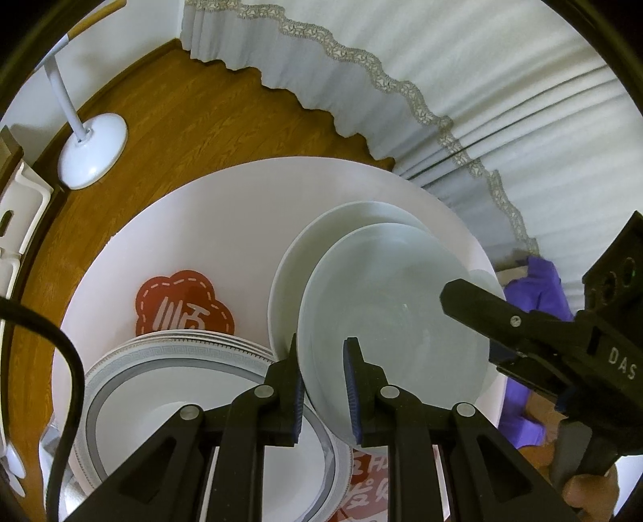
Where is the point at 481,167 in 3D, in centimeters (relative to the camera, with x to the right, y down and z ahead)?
(69.3, -47.3, 83.1)

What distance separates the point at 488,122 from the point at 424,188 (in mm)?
553

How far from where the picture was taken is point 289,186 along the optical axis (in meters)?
0.209

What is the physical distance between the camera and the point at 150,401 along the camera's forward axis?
128 mm

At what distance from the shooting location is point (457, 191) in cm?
104.5

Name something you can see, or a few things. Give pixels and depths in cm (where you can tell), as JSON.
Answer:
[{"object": "round table", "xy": [193, 224], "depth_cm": 17.6}, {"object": "wider white plate", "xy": [289, 273], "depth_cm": 12.9}, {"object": "pale glass plate", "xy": [394, 321]}]

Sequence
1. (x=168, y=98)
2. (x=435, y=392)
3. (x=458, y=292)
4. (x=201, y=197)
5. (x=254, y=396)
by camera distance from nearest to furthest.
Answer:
(x=254, y=396)
(x=458, y=292)
(x=435, y=392)
(x=201, y=197)
(x=168, y=98)

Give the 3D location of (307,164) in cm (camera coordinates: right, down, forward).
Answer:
(-1.1, -10.6, 21.7)

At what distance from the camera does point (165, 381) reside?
12.9 cm

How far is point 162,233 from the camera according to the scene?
0.166 meters

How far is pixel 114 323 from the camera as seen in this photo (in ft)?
0.469

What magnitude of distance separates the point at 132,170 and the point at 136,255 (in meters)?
0.969

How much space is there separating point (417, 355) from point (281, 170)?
0.609 feet

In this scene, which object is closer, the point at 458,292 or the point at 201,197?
the point at 458,292

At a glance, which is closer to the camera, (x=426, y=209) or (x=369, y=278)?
(x=369, y=278)

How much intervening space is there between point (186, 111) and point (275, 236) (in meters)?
1.149

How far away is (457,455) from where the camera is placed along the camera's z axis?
0.051m

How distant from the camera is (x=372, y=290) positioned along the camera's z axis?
150 mm
